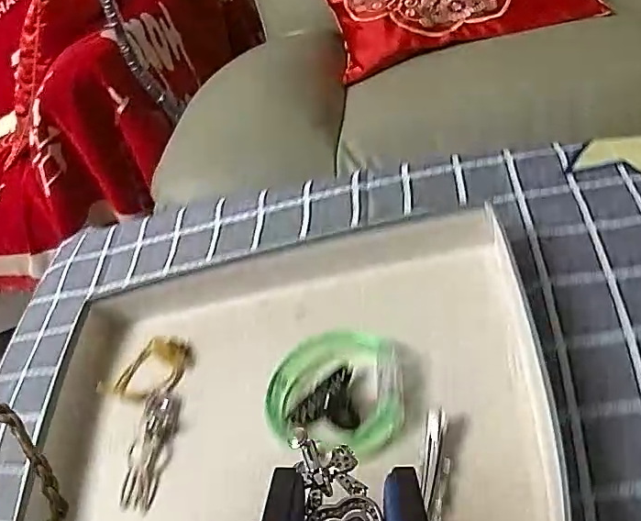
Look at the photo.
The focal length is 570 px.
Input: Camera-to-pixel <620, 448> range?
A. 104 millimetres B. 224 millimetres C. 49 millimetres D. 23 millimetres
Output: B
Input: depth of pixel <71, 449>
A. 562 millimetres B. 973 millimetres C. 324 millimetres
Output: C
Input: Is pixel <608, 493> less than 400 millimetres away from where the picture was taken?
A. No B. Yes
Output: B
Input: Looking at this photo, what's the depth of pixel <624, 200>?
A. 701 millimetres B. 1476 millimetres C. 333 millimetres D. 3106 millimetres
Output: C
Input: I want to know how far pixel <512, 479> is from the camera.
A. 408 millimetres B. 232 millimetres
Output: B
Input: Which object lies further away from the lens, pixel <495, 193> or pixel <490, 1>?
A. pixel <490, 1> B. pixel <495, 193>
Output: A
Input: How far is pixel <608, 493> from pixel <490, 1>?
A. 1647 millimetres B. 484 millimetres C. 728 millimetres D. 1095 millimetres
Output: C
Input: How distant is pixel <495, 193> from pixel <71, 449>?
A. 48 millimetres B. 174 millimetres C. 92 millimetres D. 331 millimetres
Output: D
